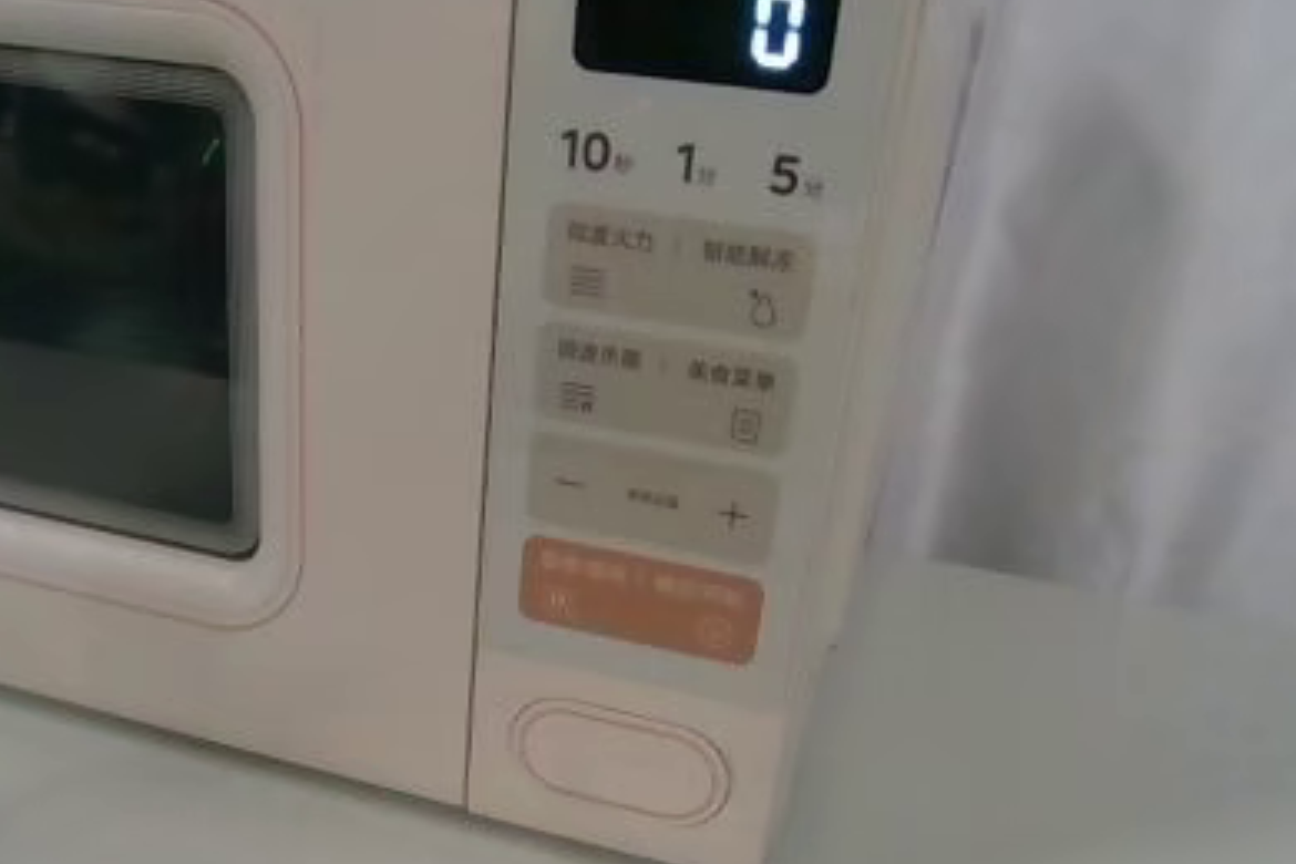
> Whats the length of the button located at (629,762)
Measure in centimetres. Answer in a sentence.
The real-world length of the button located at (629,762) comes to approximately 5.5 cm.
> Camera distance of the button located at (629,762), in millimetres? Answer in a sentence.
The button located at (629,762) has a depth from the camera of 333 mm.
